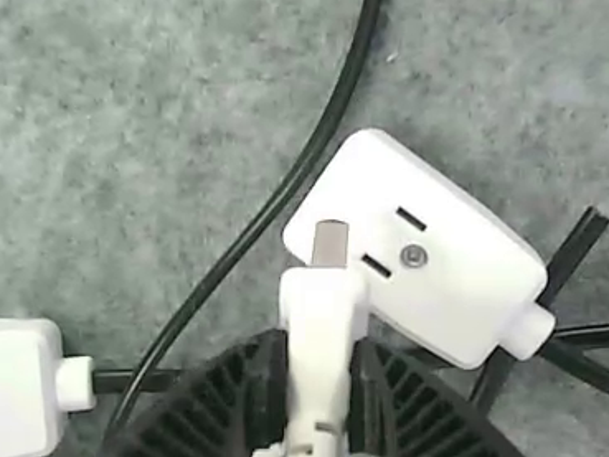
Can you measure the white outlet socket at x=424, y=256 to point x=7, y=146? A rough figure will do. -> Approx. 10 cm
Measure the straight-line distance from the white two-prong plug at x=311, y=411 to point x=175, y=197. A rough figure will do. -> Approx. 7 cm
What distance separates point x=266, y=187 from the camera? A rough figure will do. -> Approx. 17 cm
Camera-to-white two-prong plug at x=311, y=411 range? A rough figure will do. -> Approx. 13 cm
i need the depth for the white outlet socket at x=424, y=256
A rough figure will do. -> Approx. 15 cm
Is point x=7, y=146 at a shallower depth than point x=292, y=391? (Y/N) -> N
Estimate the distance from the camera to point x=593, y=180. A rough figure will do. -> Approx. 17 cm
